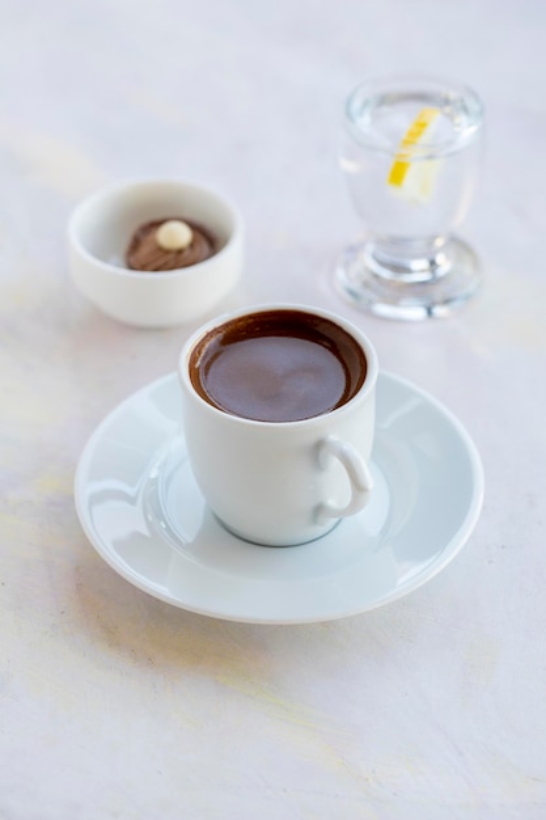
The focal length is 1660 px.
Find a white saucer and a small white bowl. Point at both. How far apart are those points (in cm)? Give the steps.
White saucer: pixel (267, 578), depth ≈ 49.5 cm
Small white bowl: pixel (145, 287), depth ≈ 60.4 cm
Difference in the image plane ≈ 10.5 cm
Depth difference = 60.4 - 49.5 = 10.9 cm
Straight-line distance = √(difference in the image plane² + depth difference²) = √(10.5² + 10.9²) = 15.1 cm
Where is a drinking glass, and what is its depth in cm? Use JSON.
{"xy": [411, 195], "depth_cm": 61.4}
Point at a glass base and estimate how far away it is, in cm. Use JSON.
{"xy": [407, 286], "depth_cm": 63.5}
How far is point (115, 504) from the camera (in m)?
0.516
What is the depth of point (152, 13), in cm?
83.3
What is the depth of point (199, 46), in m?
0.804
